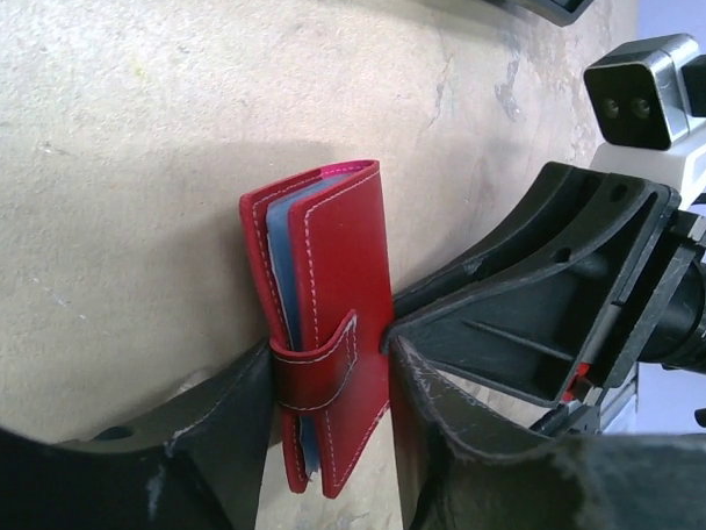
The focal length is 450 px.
Input: Say the depth of point column 524, row 313. (in centimetres) Reply in plain English.
Output: Point column 524, row 313 has a depth from the camera of 18.8cm.
Input: Tell me the distance from the camera to point column 490, row 307. (in centimetres) Reply in plain English.
Output: The z-distance from the camera to point column 490, row 307 is 18.6cm.
Input: Quick one: how much further out is point column 348, row 88 than point column 152, row 179 (centimetres)? Reply in plain English.
Output: The depth of point column 348, row 88 exceeds that of point column 152, row 179 by 5.8cm.
Input: Camera-to-point column 210, row 150 range (centimetres)? Reply in plain English.
Output: From the lens, point column 210, row 150 is about 14.8cm away.
Input: In this picture, how far from the camera is point column 310, row 443 (centimetres)? Reply in plain English.
Output: The depth of point column 310, row 443 is 14.9cm.
Input: the depth at point column 612, row 329 (centimetres)? Reply in plain English.
Output: From the lens, point column 612, row 329 is about 18.8cm away.
Input: Measure how far point column 210, row 150 and point column 490, row 307 are from each other. (in centimetres) Reply in plain English.
Output: Between point column 210, row 150 and point column 490, row 307, the distance is 12.3cm.
